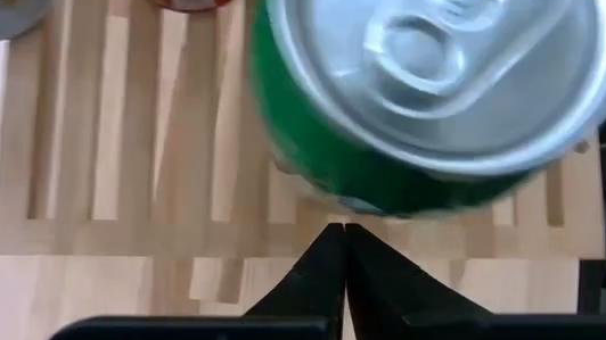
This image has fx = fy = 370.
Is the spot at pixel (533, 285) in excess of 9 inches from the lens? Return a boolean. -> true
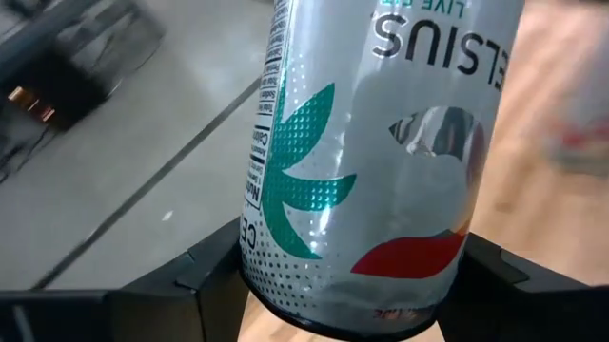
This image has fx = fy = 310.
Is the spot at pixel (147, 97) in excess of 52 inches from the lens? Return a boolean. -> true
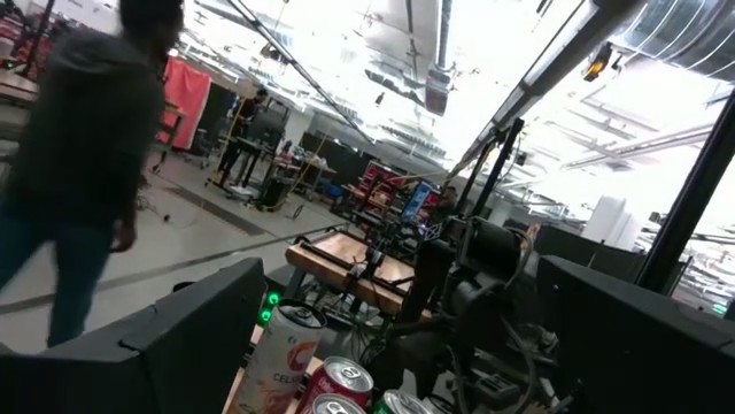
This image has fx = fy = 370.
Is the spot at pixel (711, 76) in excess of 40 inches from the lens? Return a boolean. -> true
